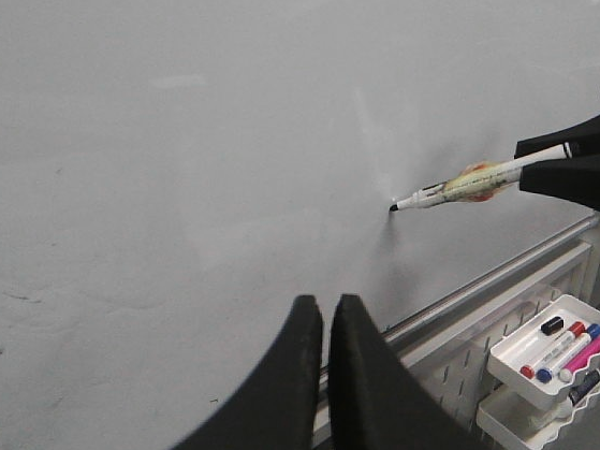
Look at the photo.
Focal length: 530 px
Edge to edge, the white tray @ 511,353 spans 9.1 centimeters.
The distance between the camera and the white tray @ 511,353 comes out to 65.3 centimeters.
